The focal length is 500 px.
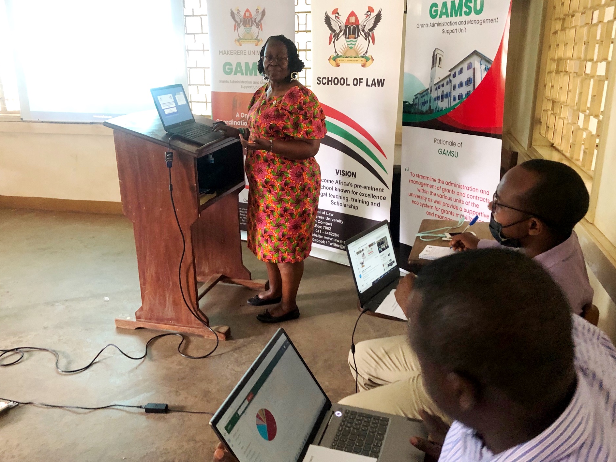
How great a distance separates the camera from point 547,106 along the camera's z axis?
9.66 feet

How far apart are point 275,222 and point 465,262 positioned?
2055mm

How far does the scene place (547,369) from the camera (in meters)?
0.61

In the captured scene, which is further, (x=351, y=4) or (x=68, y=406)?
(x=351, y=4)

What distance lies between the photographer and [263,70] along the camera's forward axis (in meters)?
2.63

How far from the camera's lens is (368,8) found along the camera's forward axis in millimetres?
2999

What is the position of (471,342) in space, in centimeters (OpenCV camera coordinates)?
(20, 13, 60)

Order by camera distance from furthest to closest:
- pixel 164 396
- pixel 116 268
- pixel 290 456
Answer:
pixel 116 268
pixel 164 396
pixel 290 456

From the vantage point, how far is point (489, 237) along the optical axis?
2077 millimetres

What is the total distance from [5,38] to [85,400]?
3.70m

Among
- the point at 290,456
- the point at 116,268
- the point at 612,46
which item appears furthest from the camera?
the point at 116,268

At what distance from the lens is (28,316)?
9.55ft

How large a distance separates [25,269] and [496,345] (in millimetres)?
3700

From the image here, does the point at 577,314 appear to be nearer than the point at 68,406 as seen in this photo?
Yes

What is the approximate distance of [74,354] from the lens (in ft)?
8.35

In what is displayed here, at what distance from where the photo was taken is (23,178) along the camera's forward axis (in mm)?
4755

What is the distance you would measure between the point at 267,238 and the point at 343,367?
2.59ft

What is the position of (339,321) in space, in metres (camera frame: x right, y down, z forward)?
(0.18, 0.53, 2.87)

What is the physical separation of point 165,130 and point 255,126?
1.49ft

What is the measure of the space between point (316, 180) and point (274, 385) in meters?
1.72

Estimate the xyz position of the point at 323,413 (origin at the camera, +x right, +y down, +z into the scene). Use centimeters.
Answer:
(4, 46, 126)

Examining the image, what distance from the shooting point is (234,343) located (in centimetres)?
264

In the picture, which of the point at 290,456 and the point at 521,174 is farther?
the point at 521,174
